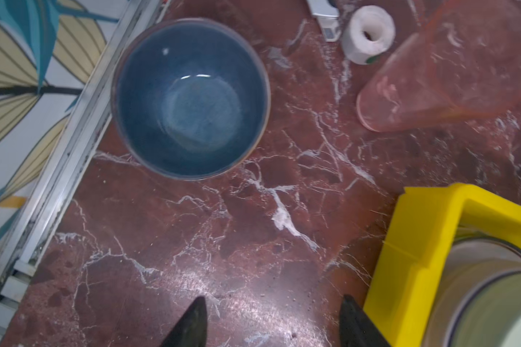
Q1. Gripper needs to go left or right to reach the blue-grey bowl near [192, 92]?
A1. left

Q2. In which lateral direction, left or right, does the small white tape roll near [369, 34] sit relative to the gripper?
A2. right

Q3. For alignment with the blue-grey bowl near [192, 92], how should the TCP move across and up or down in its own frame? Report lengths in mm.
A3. 91 millimeters left; 32 millimeters up

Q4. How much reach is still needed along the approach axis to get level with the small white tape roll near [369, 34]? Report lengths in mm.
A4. approx. 265 millimeters

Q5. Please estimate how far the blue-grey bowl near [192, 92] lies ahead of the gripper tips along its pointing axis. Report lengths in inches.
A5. approx. 9.1 inches

